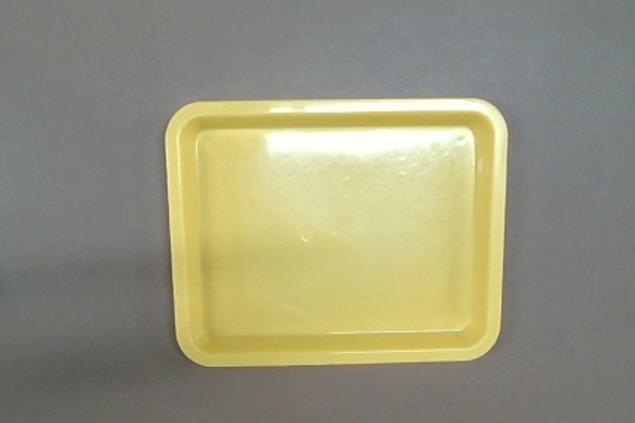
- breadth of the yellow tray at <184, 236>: 33.3 cm.
